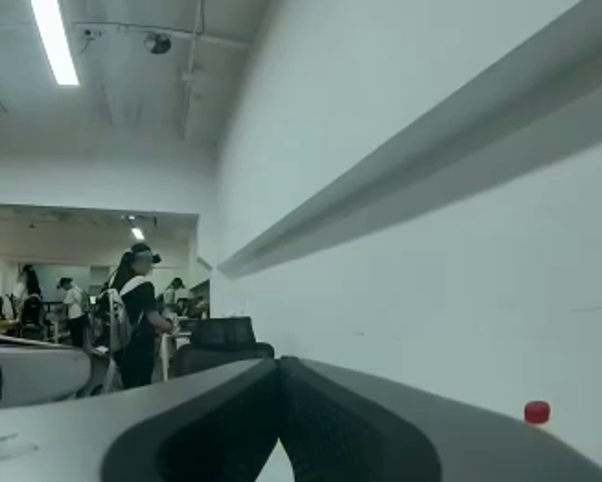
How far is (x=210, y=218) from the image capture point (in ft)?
10.273

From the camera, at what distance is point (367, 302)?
3.084 ft

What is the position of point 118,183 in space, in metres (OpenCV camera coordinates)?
(-2.070, -0.652, 2.758)

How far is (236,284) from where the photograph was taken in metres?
2.649

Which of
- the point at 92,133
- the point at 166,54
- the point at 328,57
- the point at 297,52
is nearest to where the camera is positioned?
the point at 328,57

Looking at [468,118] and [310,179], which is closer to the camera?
[468,118]

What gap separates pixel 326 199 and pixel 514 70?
724 millimetres

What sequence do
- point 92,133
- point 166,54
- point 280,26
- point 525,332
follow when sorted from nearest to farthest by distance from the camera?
point 525,332 < point 280,26 < point 166,54 < point 92,133

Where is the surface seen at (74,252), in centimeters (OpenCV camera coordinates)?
(-431.5, 26.6, 438.6)

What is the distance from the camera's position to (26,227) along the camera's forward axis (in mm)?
4016

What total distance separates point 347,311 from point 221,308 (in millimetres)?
2245

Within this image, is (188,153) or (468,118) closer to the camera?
(468,118)

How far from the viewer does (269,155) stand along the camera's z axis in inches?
55.59

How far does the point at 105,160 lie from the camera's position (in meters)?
2.721

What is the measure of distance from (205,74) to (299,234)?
1.844 metres

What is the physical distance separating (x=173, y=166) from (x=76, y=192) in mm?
1173

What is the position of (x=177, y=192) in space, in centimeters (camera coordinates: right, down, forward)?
(-143.4, -56.5, 302.5)

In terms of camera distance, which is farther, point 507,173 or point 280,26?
point 280,26

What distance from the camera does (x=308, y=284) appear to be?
1.339 metres

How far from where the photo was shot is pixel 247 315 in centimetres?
228.7

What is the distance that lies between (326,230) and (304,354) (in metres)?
0.641

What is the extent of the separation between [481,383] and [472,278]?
0.246 meters

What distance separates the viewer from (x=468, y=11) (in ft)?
1.302
